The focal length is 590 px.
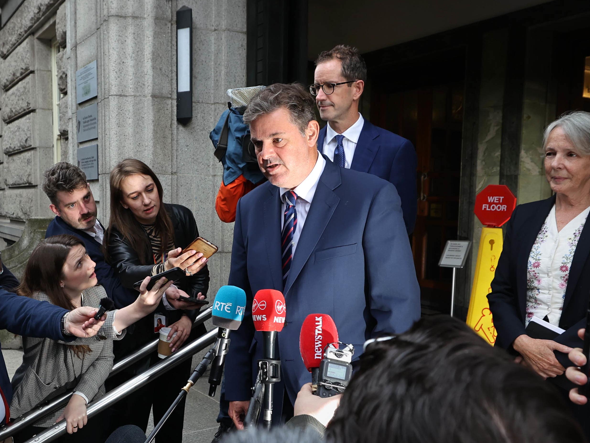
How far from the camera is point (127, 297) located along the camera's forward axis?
276 centimetres

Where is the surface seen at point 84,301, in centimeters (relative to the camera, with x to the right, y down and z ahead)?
(-91, 35, 245)

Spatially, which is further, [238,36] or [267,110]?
[238,36]

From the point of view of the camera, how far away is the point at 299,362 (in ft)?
6.25

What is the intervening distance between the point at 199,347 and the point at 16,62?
774 centimetres

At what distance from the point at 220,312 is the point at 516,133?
196 inches

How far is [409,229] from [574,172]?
0.73 meters

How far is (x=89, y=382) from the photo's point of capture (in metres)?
2.15

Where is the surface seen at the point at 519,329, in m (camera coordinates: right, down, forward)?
(0.89, 0.43, 2.43)

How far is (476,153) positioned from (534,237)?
382 cm

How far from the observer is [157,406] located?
9.20ft

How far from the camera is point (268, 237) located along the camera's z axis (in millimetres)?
2068

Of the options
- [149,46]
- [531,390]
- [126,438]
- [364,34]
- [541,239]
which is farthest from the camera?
[364,34]

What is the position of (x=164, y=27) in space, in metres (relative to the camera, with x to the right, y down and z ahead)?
(-1.04, -1.54, 4.67)

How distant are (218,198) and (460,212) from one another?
3.80 meters

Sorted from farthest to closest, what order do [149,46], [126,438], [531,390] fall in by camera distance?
[149,46]
[126,438]
[531,390]

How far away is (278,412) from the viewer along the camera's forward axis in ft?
5.94

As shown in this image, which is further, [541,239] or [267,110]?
[541,239]

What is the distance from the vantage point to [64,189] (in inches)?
111

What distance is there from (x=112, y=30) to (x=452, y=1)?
3.52 meters

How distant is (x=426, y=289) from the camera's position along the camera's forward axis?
24.0ft

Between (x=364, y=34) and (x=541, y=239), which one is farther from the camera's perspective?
(x=364, y=34)

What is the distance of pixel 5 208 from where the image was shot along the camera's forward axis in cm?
967
